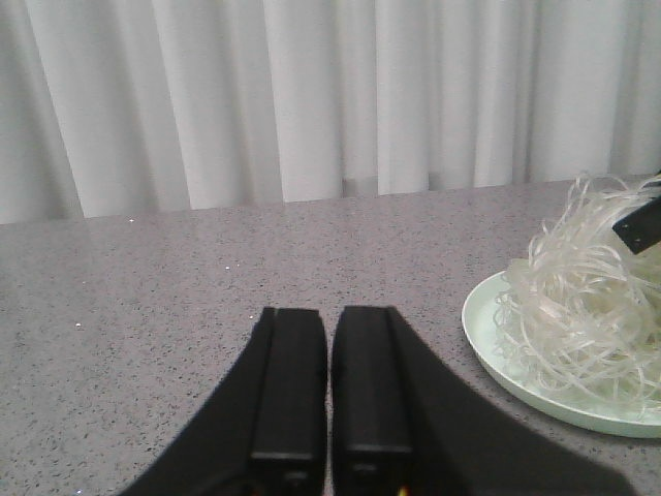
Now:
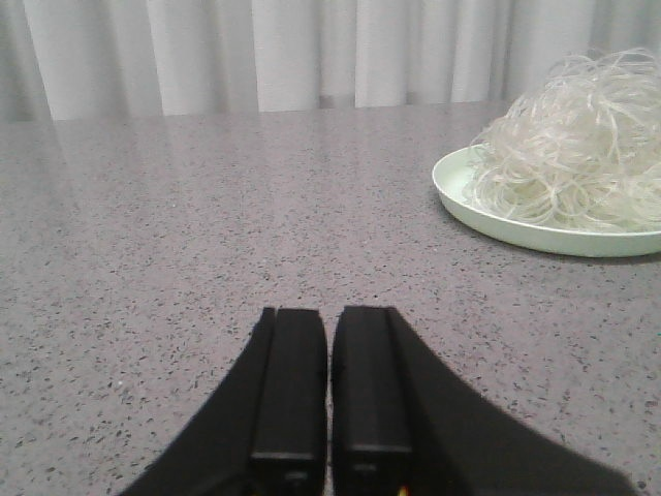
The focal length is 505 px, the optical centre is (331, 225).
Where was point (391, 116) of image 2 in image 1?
[415, 207]
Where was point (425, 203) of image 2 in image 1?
[454, 344]
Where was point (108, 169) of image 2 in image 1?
[140, 292]
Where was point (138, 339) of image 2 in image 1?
out of view
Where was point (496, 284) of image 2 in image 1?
hidden
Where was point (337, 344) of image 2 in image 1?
on the gripper
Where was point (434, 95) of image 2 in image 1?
[456, 177]
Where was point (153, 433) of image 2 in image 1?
out of view
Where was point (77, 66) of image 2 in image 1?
[108, 166]
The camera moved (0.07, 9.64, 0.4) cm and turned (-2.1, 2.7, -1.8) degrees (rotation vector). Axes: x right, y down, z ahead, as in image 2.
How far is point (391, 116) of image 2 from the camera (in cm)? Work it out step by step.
Match in image 1: (415, 207)
Lens distortion: small
Without the rotation = (415, 207) rotated by (2.1, -2.7, 1.8) degrees = (392, 191)
Parallax in y = 191 - 116 = 75 px
Pixels from centre = 191 - 225 = -34 px
Depth = (focal length * move down - pixels from centre * move ahead) / parallax = (505 * 9.64 - (-34) * 0.4) / 75 = (4868.2 - (-13.6)) / 75 = 4881.8 / 75 = 65.1 cm
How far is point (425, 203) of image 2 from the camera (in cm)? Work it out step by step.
Match in image 1: (454, 344)
Lens distortion: small
Without the rotation = (454, 344) rotated by (2.1, -2.7, 1.8) degrees = (425, 327)
Parallax in y = 327 - 203 = 124 px
Pixels from centre = 327 - 225 = 102 px
Depth = (focal length * move down - pixels from centre * move ahead) / parallax = (505 * 9.64 - 102 * 0.4) / 124 = (4868.2 - 40.8) / 124 = 4827.4 / 124 = 38.9 cm
